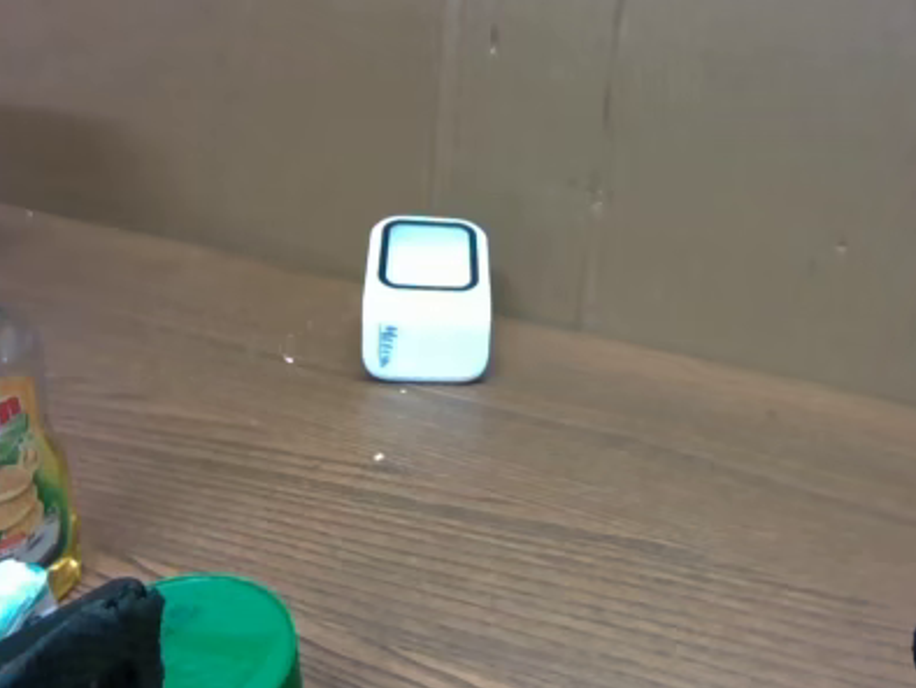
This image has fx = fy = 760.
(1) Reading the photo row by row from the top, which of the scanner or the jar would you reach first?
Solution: The scanner.
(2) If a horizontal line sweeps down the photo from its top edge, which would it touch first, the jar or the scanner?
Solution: The scanner.
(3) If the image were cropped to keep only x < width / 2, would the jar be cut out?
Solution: No.
